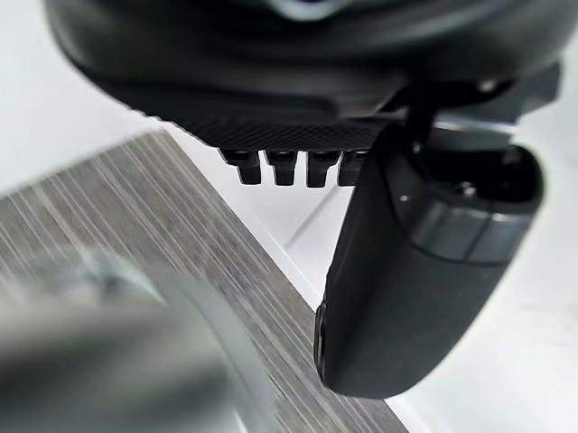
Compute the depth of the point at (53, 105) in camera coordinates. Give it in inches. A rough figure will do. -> 17 in
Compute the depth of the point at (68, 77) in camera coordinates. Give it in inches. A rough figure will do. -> 16 in
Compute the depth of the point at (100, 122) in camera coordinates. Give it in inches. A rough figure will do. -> 20 in
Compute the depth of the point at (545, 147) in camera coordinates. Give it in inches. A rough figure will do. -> 5 in
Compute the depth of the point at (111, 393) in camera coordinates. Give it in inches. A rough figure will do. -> 6 in
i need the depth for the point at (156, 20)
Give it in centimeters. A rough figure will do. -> 4 cm
